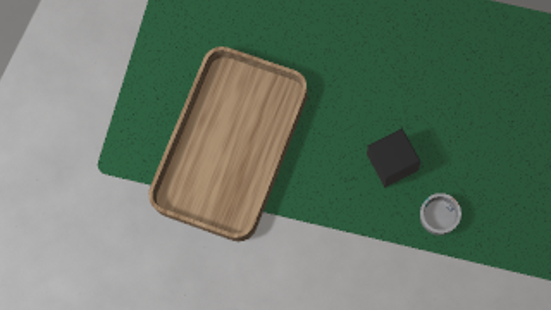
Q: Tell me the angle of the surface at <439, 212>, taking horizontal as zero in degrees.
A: 1 degree.
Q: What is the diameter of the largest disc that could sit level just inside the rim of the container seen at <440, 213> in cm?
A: 3.2 centimeters.
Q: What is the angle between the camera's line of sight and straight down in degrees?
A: 16 degrees.
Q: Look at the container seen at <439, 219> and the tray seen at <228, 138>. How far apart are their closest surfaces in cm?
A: 14.2 centimeters.
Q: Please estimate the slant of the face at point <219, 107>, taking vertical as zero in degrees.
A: 90 degrees.
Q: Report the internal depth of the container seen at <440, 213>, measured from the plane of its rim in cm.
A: 1.3 centimeters.
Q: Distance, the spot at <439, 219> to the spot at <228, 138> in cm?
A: 22.1 centimeters.
